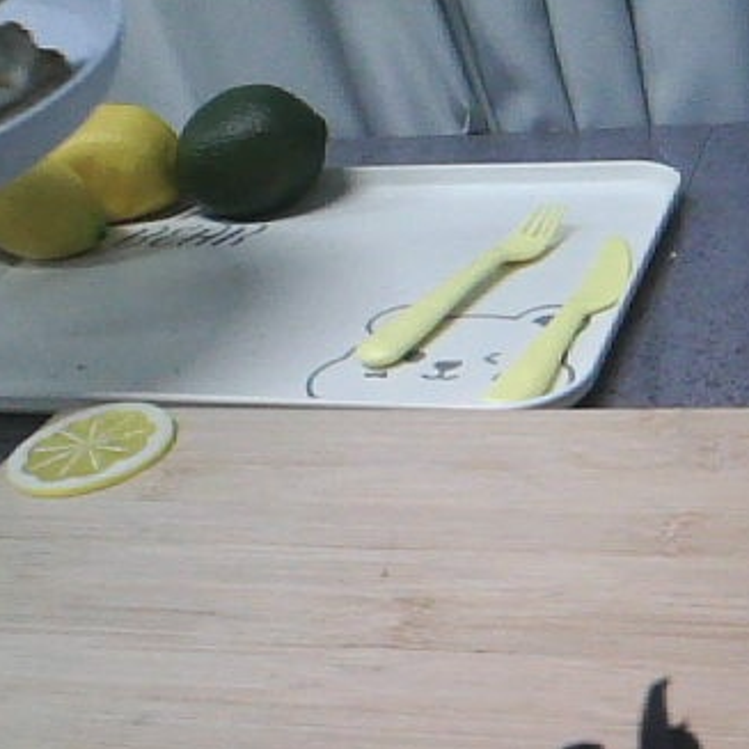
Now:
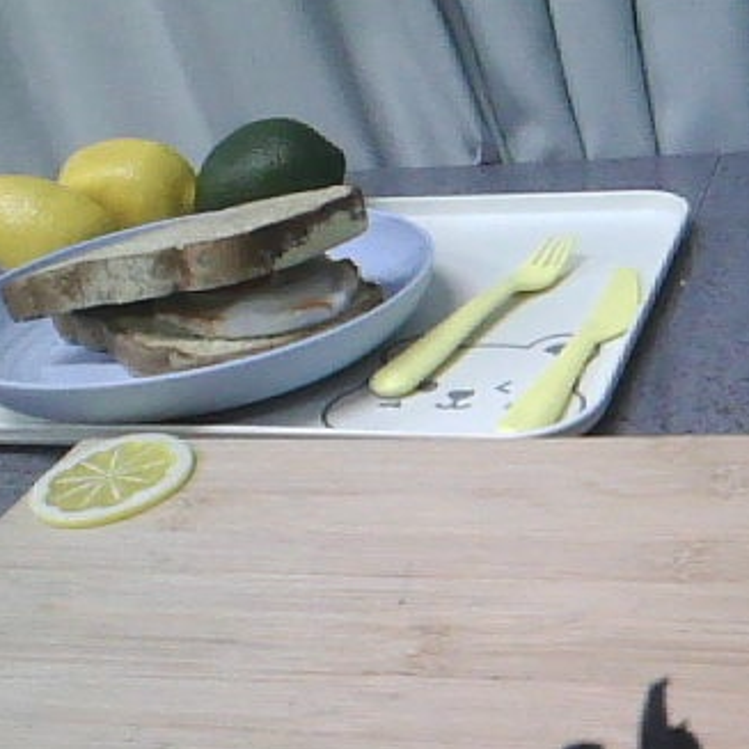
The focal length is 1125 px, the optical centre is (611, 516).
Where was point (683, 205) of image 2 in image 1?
[675, 175]
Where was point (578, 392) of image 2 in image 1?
[566, 364]
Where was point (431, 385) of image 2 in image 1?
[418, 356]
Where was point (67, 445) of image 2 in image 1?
[48, 414]
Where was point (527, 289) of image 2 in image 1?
[516, 259]
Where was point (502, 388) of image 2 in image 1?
[490, 359]
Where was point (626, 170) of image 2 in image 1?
[617, 140]
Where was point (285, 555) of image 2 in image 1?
[267, 526]
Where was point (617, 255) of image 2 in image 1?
[607, 226]
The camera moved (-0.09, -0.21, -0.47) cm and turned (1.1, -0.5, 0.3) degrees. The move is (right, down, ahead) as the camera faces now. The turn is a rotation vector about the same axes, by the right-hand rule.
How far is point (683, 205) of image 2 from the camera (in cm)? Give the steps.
In image 1: (675, 175)
Lens distortion: small
Without the rotation = (675, 175) rotated by (-1.1, 0.5, -0.3) degrees = (683, 198)
Disparity in y = 198 − 205 = -7 px, too small to triangulate
Estimated depth ≈ 61.3 cm
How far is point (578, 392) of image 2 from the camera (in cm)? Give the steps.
In image 1: (566, 364)
Lens distortion: small
Without the rotation = (566, 364) rotated by (-1.1, 0.5, -0.3) degrees = (575, 386)
Disparity in y = 386 − 392 = -6 px, too small to triangulate
Estimated depth ≈ 47.2 cm
